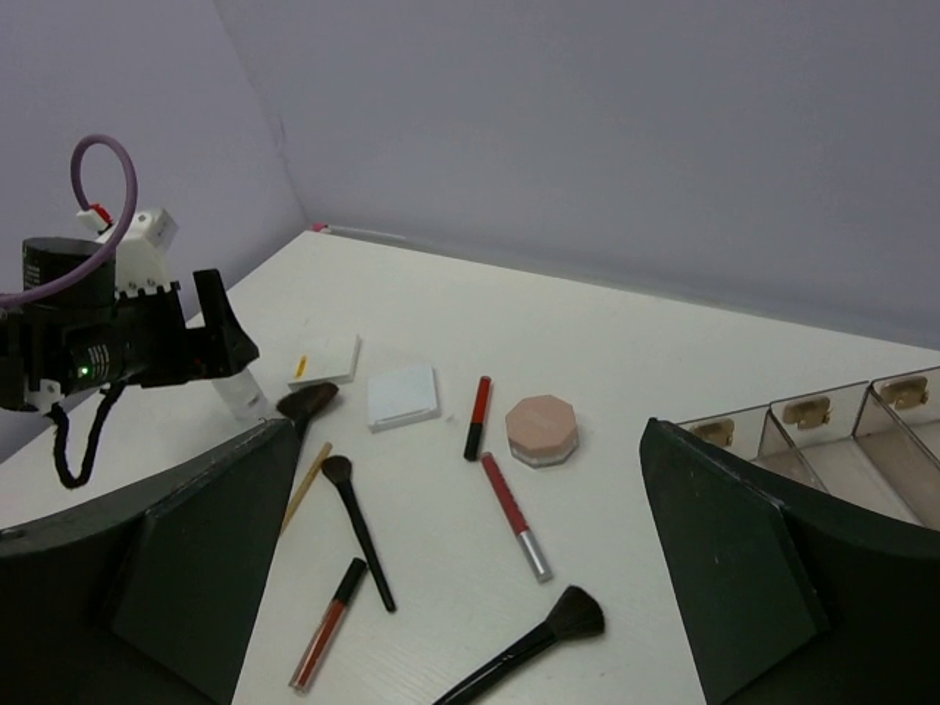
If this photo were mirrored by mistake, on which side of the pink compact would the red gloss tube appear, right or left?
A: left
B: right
B
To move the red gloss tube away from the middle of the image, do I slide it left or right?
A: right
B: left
B
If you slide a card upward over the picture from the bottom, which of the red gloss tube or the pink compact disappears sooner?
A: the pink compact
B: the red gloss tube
B
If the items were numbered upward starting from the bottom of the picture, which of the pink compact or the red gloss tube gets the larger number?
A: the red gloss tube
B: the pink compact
B
